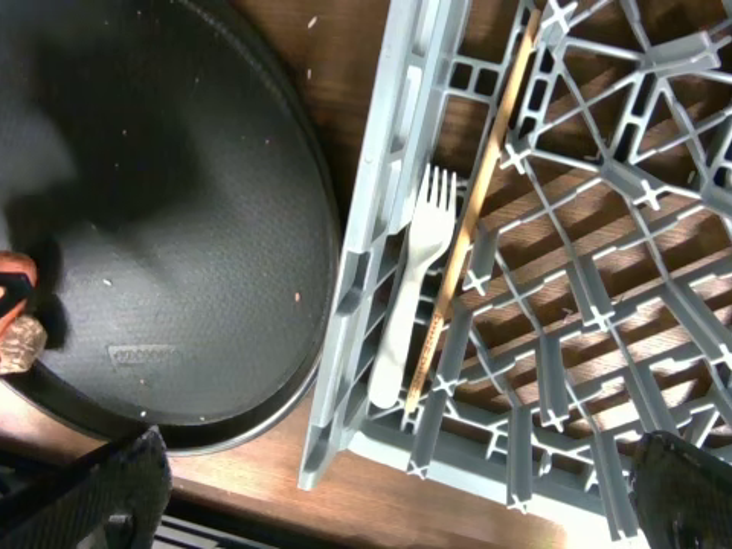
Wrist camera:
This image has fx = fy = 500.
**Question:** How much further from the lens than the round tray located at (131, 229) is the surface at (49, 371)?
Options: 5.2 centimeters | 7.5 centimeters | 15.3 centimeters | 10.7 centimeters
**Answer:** 7.5 centimeters

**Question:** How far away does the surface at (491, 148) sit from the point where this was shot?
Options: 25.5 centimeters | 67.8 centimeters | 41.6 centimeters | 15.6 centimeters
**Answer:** 25.5 centimeters

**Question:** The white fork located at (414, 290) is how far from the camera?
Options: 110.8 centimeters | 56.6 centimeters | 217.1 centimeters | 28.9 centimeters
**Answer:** 28.9 centimeters

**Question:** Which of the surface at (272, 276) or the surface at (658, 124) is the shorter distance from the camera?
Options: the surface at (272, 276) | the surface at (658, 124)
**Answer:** the surface at (658, 124)

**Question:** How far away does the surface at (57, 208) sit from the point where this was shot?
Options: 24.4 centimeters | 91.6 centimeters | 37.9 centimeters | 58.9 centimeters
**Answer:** 37.9 centimeters

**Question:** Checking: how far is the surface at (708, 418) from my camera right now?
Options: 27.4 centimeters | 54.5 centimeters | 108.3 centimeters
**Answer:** 27.4 centimeters

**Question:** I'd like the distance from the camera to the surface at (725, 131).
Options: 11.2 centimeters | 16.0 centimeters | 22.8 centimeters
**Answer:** 22.8 centimeters

